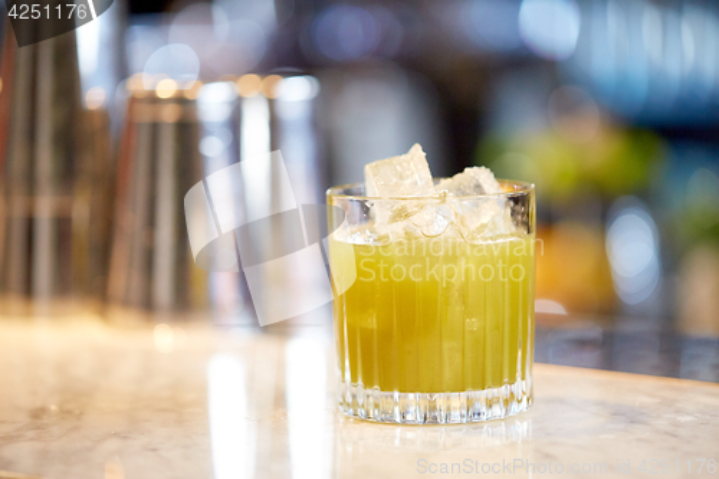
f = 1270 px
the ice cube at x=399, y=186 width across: 3 cm
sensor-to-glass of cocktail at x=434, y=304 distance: 50 cm
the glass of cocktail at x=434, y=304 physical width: 8 cm
